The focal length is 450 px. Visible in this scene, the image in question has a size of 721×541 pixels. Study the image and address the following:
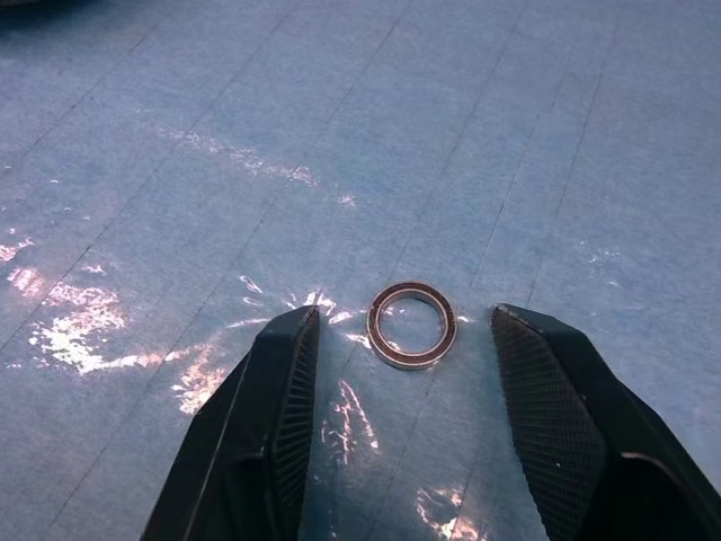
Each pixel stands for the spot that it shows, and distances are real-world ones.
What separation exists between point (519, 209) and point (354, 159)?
51 mm

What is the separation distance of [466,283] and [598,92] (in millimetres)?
94

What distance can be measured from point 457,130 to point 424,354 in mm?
79

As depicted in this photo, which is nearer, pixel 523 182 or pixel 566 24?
pixel 523 182

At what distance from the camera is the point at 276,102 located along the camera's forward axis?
0.483 feet

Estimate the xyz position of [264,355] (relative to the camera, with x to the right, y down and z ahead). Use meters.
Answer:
(-0.015, 0.015, 0.076)

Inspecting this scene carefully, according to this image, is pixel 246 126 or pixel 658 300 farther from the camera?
pixel 246 126

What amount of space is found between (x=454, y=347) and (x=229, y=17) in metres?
0.148

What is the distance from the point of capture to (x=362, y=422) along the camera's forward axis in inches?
3.91

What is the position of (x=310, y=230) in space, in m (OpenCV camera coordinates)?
(-0.012, -0.011, 0.124)

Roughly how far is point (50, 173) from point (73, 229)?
0.076 ft

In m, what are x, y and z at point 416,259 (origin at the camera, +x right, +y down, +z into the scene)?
(0.016, -0.003, 0.117)

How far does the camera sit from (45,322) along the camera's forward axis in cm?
10.8

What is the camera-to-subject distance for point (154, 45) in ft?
0.518

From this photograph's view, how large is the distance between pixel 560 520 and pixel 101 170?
14.2 cm

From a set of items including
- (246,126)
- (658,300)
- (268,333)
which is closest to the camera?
(268,333)

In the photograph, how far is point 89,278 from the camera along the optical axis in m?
0.114

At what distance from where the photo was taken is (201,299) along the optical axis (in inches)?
4.44

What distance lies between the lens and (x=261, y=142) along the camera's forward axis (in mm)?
139

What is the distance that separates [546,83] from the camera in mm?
155

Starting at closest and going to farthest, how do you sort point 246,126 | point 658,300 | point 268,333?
point 268,333
point 658,300
point 246,126

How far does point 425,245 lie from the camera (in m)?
0.120

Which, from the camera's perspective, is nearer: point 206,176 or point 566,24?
point 206,176
